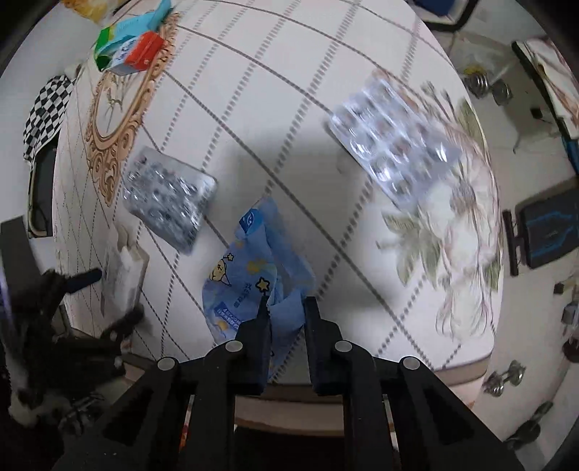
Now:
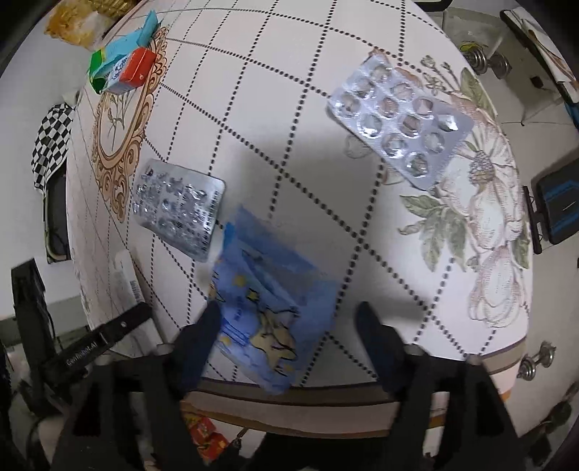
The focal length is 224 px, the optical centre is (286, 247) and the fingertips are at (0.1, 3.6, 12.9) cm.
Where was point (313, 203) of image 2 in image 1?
[300, 211]
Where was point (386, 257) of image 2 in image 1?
[362, 268]
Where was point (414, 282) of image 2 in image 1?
[386, 293]
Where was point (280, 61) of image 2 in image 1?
[287, 68]
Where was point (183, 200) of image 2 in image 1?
[173, 193]
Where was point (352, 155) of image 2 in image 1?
[342, 170]
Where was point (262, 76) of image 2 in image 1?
[267, 80]
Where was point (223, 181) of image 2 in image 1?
[215, 180]
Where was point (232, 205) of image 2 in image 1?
[222, 204]
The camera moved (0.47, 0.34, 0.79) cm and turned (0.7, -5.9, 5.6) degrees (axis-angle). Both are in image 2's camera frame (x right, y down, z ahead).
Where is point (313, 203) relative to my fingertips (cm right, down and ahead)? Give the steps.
Same point in image 1: (300, 211)
Lens distortion: small
With the camera's turn undone = (300, 211) rotated by (-0.7, 5.9, -5.6) degrees = (320, 211)
Parallax in y = 211 − 203 = 8 px, too small to triangulate
Depth by eye ≈ 12.5 cm
Right of the camera = (x − centre x) × depth / focal length = (313 − 286) × 12.5 / 224 = 1.5 cm
Down from the camera = (y − centre y) × depth / focal length = (203 − 247) × 12.5 / 224 = -2.5 cm
Offset = (right, down, depth) − fingertips = (1.5, -2.5, 12.5) − (0.1, 3.6, 12.9) = (1.4, -6.1, -0.4) cm
Between the fingers? no
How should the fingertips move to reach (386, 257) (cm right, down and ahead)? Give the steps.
Same point in image 1: (362, 268)
Lens distortion: small
With the camera's turn undone = (362, 268) rotated by (-0.7, 5.9, -5.6) degrees = (391, 263)
Parallax in y = 263 − 257 = 6 px, too small to triangulate
Depth by eye ≈ 11.4 cm
Right of the camera ≈ 5.5 cm
Down from the camera ≈ 0.6 cm
Offset = (right, down, depth) − fingertips = (5.5, 0.6, 11.4) − (0.1, 3.6, 12.9) = (5.4, -3.0, -1.5) cm
Between the fingers? no
